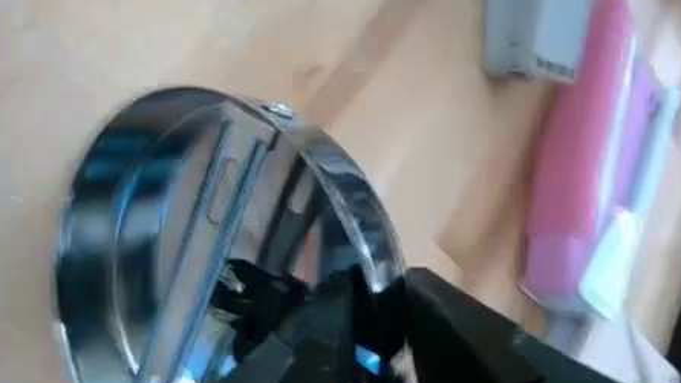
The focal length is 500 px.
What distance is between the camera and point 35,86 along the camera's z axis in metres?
0.141

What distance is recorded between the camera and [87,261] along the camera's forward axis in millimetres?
142

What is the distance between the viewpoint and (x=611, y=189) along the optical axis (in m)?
0.251

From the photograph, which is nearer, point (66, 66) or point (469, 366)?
point (469, 366)

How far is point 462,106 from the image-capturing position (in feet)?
0.788

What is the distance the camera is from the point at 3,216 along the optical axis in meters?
0.134

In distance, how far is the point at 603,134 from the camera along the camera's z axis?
25.0 cm

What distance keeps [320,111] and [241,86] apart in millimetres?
33

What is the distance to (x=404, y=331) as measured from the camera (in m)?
0.102

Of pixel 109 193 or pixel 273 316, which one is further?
pixel 109 193

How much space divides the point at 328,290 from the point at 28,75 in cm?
11.1

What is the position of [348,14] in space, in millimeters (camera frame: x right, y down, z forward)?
(3, -71, 204)

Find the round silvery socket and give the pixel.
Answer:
[207, 245]

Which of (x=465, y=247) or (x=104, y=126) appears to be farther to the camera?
(x=465, y=247)

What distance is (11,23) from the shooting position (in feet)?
0.452

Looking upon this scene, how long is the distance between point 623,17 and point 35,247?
0.946 feet

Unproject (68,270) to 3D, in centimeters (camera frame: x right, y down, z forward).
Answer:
(-7.9, 2.3, 14.0)

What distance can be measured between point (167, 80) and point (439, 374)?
127 millimetres
